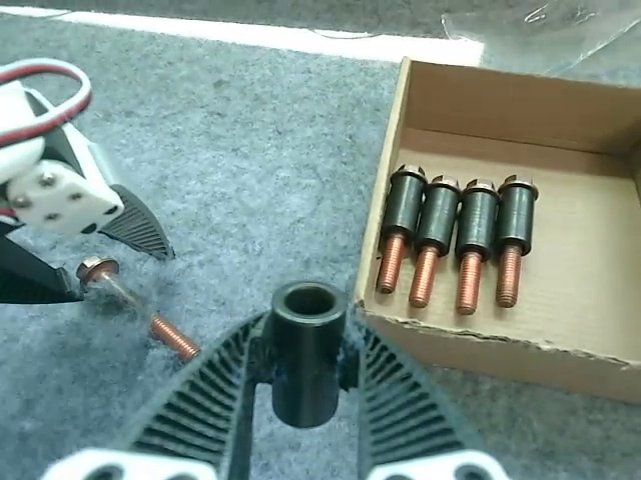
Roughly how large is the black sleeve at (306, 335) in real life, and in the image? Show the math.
True size ≈ 4.0 cm
Edge pixels: (297, 427), (312, 281)
Size in the image = √((312 - 297)² + (427 - 281)²) = 147 px
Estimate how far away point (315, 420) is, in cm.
12.4
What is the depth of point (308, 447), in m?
0.189
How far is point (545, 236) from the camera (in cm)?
24.4
